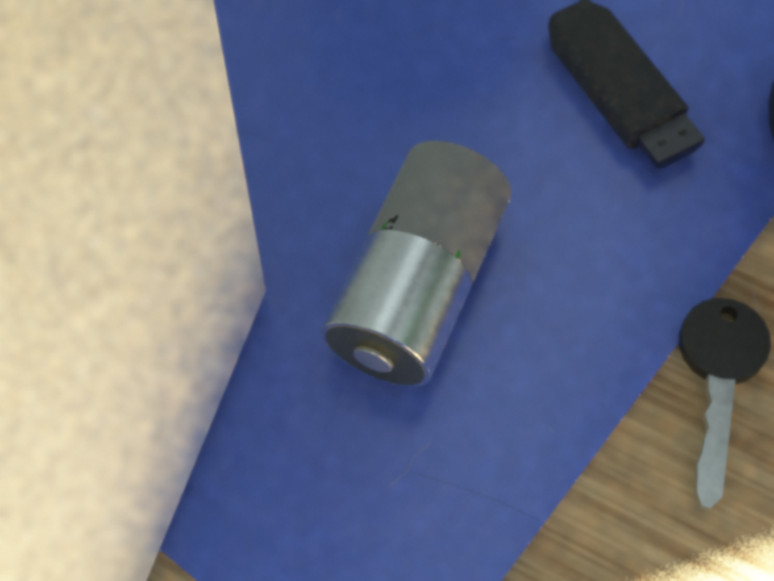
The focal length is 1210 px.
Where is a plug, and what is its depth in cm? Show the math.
Location: (623, 82)
Opposite edges: (594, 105), (651, 61)
Apparent size = √((651 − 594)² + (105 − 61)²) = 72 px
True size ≈ 1.8 cm
Depth = focal length × true size / apparent size = 1210 × 1.8 / 72 = 30.2 cm
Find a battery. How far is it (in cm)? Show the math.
Location: (418, 264)
Opposite edges: (365, 374), (475, 152)
Apparent size = √((475 − 365)² + (374 − 152)²) = 248 px
True size ≈ 5.5 cm
Depth = focal length × true size / apparent size = 1210 × 5.5 / 248 = 26.8 cm
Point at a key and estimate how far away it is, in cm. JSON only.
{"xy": [721, 370], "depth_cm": 27.0}
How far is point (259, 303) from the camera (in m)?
0.276
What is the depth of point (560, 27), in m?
0.306
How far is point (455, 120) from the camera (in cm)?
30.4
